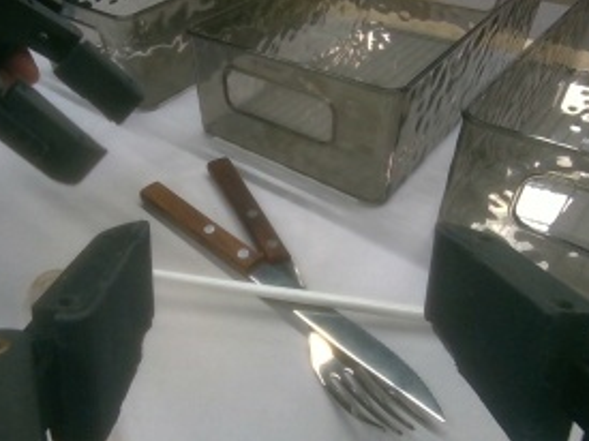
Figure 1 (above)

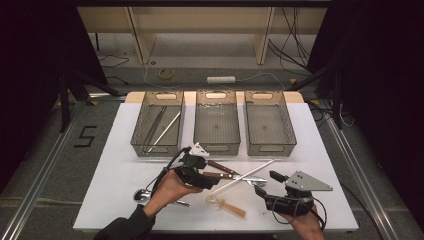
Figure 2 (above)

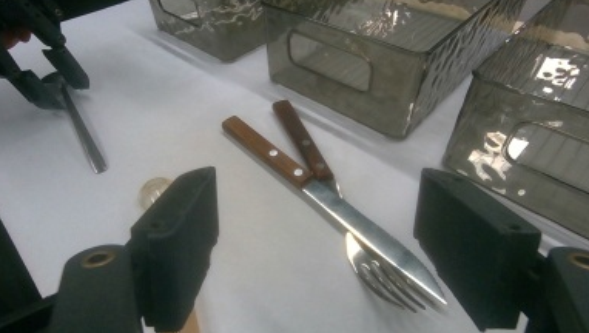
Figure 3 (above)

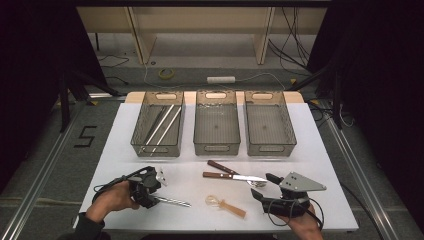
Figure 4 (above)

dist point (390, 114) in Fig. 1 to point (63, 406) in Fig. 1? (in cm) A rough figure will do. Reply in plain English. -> Going straight from point (390, 114) in Fig. 1 to point (63, 406) in Fig. 1 covers 21 cm.
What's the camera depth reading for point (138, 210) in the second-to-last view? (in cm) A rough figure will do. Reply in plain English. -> The estimated depth of point (138, 210) in the second-to-last view from the camera is 23 cm.
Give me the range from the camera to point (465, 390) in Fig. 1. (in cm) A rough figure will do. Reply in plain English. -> The camera sees point (465, 390) in Fig. 1 at a depth of 20 cm.
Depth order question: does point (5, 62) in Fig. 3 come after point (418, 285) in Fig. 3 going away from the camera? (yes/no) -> Yes
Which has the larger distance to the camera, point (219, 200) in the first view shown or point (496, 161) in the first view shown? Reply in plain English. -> Between point (219, 200) in the first view shown and point (496, 161) in the first view shown, the greater distance from the camera belongs to point (219, 200) in the first view shown.
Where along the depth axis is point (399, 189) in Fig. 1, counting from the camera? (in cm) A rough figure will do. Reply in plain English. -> Relative to the camera, point (399, 189) in Fig. 1 sits at a depth of 30 cm.
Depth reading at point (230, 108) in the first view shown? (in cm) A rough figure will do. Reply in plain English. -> Point (230, 108) in the first view shown appears at a camera distance of 31 cm.
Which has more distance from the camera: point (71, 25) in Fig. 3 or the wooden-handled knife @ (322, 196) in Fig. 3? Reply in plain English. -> In terms of distance to the camera, between the wooden-handled knife @ (322, 196) in Fig. 3 and point (71, 25) in Fig. 3 the larger belongs to point (71, 25) in Fig. 3.
